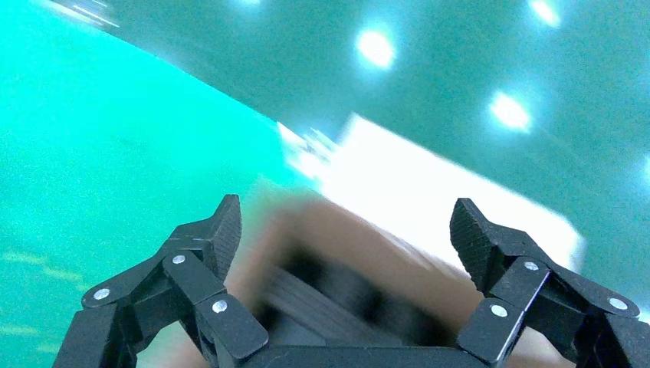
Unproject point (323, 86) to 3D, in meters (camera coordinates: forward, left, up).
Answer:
(0.582, 0.006, 0.177)

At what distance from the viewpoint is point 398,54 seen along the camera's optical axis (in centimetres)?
59.9

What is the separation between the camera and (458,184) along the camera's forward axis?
0.528 m

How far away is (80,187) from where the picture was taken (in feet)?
1.604

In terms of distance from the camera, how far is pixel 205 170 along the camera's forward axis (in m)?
0.498

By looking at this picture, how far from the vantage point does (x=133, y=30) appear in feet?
2.045

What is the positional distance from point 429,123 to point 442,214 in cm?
15.6

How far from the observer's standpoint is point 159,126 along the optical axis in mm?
519

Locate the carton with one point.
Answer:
(369, 254)

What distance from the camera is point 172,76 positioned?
1.807 ft

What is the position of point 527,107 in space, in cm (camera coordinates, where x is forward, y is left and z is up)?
(56.6, -34.2, 13.7)

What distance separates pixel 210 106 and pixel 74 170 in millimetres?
221

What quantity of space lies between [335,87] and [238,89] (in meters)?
0.169

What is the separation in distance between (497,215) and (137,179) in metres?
0.546

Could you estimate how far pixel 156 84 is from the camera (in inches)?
21.46
